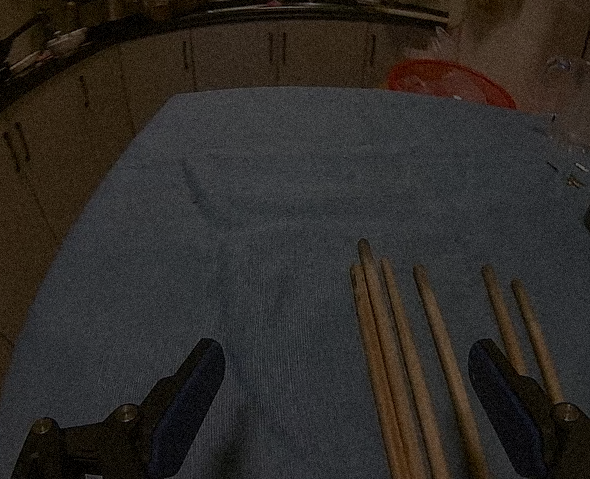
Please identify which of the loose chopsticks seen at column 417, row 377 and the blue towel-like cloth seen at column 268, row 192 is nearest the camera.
the loose chopsticks
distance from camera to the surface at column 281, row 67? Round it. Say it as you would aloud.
fifty inches
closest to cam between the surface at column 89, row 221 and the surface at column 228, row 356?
the surface at column 228, row 356
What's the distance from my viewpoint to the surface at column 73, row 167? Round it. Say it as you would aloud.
thirty-nine inches
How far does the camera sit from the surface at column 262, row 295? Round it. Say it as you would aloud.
seven inches
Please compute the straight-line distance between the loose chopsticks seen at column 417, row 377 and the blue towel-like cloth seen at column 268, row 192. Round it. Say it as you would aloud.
seven inches
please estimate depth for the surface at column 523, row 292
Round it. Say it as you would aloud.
seven inches
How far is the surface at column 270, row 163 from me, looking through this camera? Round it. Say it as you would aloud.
twelve inches
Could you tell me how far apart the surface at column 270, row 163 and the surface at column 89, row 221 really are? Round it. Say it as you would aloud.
seven inches
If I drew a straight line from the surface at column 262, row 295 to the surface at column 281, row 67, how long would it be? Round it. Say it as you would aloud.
fifty-two inches
